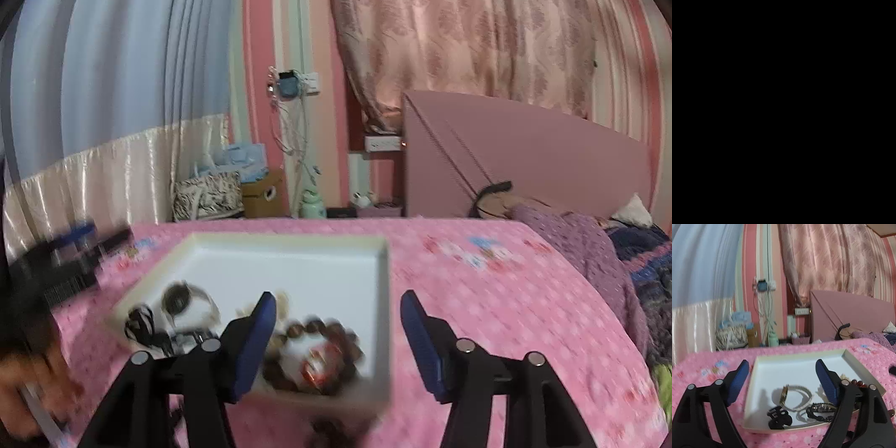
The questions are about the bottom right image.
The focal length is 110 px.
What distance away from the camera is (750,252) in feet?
2.632

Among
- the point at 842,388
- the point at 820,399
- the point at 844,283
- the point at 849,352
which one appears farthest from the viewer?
the point at 844,283

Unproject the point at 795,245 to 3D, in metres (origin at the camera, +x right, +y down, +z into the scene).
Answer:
(0.122, -0.924, 0.790)

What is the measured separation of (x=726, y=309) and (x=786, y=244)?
35.09 inches

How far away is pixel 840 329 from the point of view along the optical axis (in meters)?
1.045

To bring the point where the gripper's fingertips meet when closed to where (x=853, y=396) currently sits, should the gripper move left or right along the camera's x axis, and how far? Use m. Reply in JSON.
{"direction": "right", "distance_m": 0.051}

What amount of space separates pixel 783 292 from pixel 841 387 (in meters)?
1.052

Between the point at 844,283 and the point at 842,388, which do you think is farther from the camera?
the point at 844,283

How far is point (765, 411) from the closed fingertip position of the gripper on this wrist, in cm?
14.8

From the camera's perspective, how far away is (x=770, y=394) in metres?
0.234

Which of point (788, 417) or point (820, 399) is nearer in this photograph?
point (788, 417)

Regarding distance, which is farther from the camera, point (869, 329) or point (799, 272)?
point (869, 329)

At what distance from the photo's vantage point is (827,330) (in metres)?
1.049

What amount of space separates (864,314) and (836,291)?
0.508 meters

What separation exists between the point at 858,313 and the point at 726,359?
1.404 metres

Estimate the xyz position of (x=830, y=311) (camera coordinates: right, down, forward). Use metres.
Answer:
(0.483, -0.249, 1.016)

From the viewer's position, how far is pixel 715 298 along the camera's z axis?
1.728 ft

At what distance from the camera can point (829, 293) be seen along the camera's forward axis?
3.278ft

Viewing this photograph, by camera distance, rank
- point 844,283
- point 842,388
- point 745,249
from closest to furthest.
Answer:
1. point 842,388
2. point 745,249
3. point 844,283

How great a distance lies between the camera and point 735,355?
0.390 meters

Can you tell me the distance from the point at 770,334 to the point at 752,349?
25.75 inches

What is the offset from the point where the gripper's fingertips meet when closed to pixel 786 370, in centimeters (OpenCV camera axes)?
(1.2, 7.5, 19.0)

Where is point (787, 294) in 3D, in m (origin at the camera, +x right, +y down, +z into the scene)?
(0.032, -0.418, 1.015)

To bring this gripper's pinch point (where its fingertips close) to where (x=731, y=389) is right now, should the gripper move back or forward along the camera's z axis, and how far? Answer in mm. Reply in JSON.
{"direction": "back", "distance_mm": 60}

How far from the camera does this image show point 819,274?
0.963m

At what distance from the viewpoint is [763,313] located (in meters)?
1.059

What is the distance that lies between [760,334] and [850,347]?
35.89 inches
